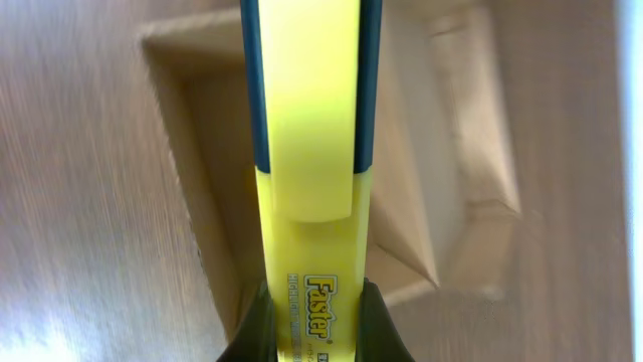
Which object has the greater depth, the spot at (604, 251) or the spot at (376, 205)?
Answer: the spot at (604, 251)
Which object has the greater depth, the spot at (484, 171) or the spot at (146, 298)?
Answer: the spot at (484, 171)
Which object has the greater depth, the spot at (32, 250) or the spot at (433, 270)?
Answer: the spot at (433, 270)
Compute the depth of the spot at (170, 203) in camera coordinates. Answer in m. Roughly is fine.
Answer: 0.27 meters
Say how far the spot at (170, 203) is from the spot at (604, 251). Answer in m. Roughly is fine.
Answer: 0.46 meters
